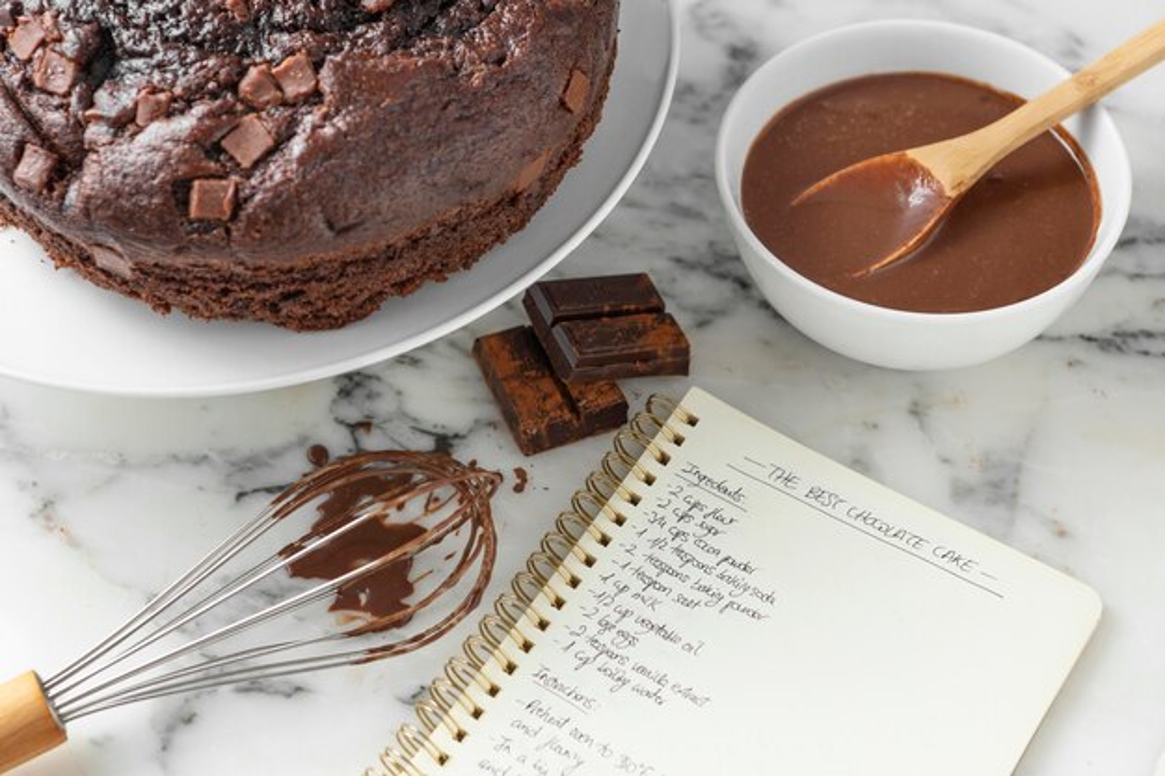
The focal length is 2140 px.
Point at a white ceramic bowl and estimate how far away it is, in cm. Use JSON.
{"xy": [888, 322], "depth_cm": 63.1}
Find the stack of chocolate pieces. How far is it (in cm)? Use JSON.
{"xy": [579, 358], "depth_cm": 64.8}
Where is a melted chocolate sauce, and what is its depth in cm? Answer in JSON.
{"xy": [857, 222], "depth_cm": 65.5}
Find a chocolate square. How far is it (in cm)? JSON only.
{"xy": [607, 328], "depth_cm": 65.6}
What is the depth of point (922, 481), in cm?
66.1
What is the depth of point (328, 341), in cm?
61.4
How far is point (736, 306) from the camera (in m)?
0.697
